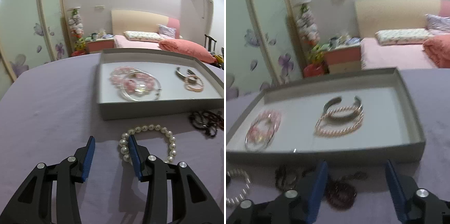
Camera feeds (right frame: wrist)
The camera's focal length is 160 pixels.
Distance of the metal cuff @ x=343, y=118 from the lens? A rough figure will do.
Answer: 10 inches
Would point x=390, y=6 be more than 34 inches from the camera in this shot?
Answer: yes
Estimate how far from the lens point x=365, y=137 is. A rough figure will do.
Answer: 8 inches
